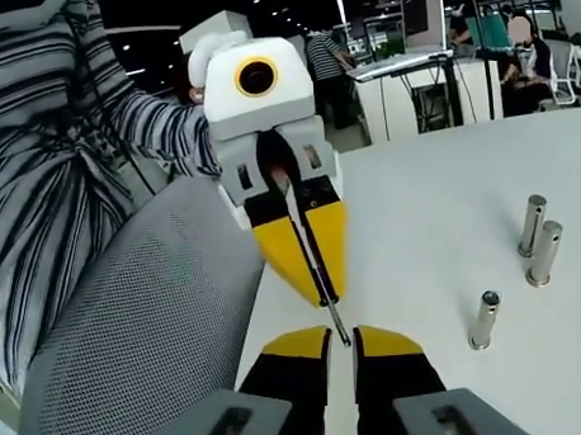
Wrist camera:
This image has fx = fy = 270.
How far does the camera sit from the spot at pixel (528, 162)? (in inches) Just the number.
12.3
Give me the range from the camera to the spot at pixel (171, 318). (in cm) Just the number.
25.6
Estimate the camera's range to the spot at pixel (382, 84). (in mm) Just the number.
1785
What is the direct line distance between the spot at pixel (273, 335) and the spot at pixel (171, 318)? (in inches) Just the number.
4.4
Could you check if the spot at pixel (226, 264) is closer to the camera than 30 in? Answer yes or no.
yes
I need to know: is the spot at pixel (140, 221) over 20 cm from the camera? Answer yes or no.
yes
